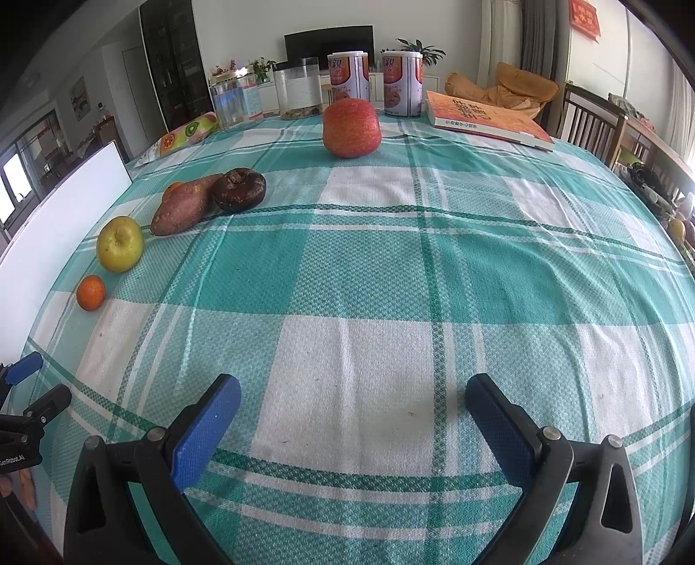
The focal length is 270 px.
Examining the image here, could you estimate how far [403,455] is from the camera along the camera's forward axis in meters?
0.094

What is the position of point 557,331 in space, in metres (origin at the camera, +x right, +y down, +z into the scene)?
(0.118, 0.019, 0.120)

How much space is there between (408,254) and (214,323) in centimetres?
12.3

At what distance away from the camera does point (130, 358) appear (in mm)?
124

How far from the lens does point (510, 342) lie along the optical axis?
120mm

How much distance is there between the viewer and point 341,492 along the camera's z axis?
8.6cm

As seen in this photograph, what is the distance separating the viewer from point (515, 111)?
34.3 cm

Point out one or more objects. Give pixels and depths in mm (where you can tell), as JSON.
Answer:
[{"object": "cloth", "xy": [391, 283], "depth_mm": 148}, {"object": "orange book", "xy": [487, 115], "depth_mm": 313}, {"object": "fruit-print packet", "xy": [187, 133], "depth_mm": 373}, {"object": "large red apple", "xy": [352, 127], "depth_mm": 213}, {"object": "green apple", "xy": [120, 244]}, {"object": "dark mangosteen", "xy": [239, 190], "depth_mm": 193}]

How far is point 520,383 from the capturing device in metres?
0.106

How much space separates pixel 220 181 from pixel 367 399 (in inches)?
8.16

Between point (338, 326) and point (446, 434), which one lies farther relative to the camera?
point (338, 326)

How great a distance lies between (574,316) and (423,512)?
0.140m

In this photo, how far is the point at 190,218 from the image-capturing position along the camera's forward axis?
0.188 m

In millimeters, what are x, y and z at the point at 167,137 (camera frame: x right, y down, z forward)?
(-377, -329, 374)

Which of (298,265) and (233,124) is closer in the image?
(298,265)

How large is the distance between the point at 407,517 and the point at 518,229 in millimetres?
199

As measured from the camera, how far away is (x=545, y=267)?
148 millimetres

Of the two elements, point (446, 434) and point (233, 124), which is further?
point (233, 124)
